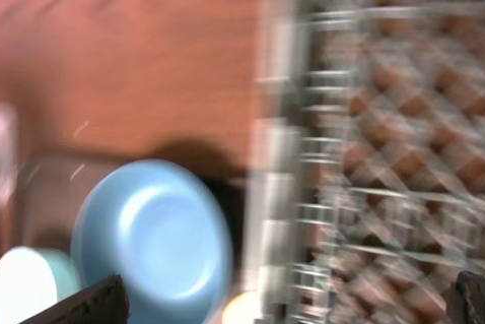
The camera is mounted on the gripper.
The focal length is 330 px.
end effector to the pale-blue bowl at [151, 237] axial: 26.5cm
left or right the pale-blue bowl at [151, 237]: left
